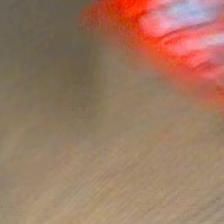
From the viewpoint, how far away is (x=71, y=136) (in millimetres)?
245

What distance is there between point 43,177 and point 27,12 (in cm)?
10.6

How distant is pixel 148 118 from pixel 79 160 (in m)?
0.05

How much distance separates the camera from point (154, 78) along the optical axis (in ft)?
0.71

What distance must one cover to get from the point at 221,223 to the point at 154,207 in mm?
36

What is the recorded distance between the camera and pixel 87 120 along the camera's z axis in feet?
0.78

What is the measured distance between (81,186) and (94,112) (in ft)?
0.16

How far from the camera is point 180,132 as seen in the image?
21.6cm

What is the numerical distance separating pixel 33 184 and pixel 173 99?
4.49 inches

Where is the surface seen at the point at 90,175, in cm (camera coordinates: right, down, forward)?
(-1.4, 3.9, 24.6)

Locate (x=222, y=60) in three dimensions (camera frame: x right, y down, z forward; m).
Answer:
(0.044, -0.021, 0.172)

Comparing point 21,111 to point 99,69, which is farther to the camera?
point 21,111

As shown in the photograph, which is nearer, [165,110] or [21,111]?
[165,110]

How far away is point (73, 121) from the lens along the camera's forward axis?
0.24 metres

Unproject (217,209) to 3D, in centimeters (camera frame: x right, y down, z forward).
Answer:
(5.4, 5.2, 21.7)

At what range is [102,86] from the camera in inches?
9.04

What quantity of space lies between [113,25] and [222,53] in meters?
0.07

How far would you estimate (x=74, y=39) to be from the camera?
0.23 meters

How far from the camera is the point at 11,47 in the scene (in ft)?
0.82

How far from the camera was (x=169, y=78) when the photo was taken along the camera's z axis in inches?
8.37
